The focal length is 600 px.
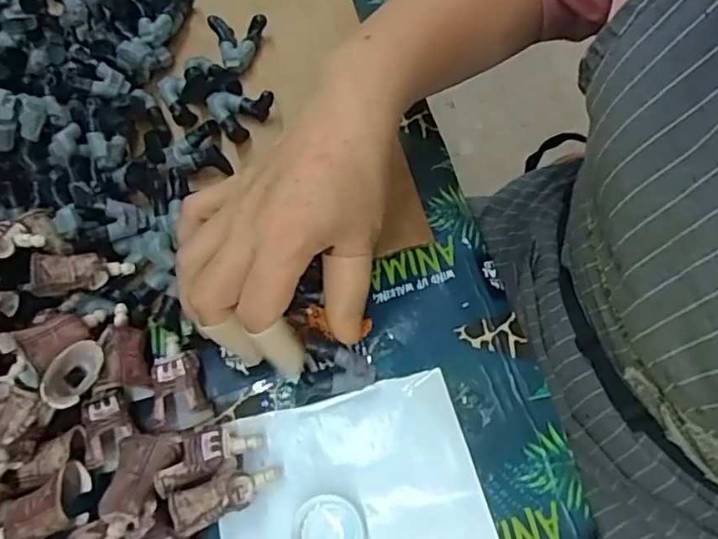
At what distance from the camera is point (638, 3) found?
0.216 metres

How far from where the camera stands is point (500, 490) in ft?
0.928

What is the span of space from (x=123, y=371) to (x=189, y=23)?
0.819 ft

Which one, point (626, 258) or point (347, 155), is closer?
point (626, 258)

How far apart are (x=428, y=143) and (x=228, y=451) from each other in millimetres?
207

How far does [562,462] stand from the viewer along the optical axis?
0.284 meters

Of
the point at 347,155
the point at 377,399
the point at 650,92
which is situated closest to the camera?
the point at 650,92

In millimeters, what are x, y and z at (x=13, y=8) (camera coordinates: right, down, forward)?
(-248, -187, 426)

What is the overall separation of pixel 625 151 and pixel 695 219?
0.126ft

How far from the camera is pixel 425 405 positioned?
301 mm

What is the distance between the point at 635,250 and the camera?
9.34 inches

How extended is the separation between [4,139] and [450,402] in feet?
0.946

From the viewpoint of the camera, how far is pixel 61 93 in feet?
1.228

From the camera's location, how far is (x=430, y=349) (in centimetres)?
31.4

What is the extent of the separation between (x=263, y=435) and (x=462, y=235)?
5.87 inches

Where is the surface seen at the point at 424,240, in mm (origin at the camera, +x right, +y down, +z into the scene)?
(37, -16, 334)

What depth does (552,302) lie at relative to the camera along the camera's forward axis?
0.377m

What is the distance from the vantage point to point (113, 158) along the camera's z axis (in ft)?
1.175

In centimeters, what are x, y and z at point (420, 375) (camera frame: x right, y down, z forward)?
(3.1, 5.3, 30.8)

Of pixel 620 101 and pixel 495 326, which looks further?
pixel 495 326

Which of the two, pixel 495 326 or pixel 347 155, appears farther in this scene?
pixel 495 326

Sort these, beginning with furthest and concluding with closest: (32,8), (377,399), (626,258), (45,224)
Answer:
1. (32,8)
2. (45,224)
3. (377,399)
4. (626,258)

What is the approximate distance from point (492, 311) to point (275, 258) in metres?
0.122
